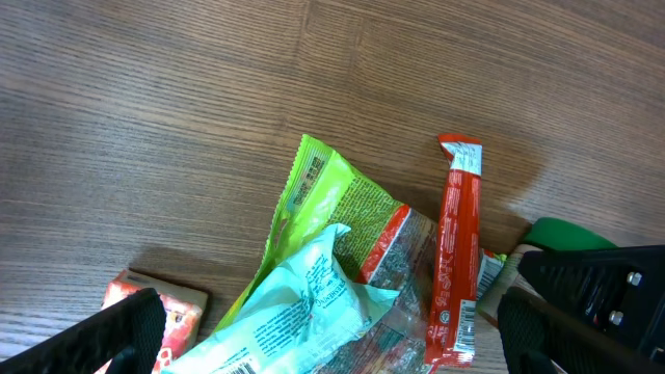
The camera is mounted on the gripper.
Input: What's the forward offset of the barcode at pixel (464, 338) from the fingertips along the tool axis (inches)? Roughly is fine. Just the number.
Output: 3
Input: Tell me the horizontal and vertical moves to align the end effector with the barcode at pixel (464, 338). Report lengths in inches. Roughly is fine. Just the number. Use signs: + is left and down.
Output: -3, 4
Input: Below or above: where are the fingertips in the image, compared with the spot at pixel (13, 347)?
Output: above
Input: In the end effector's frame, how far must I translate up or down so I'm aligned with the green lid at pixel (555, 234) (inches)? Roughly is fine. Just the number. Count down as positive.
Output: 2
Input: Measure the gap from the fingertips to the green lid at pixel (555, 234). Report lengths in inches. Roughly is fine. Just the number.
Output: 8
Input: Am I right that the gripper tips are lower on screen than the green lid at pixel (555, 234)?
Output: yes
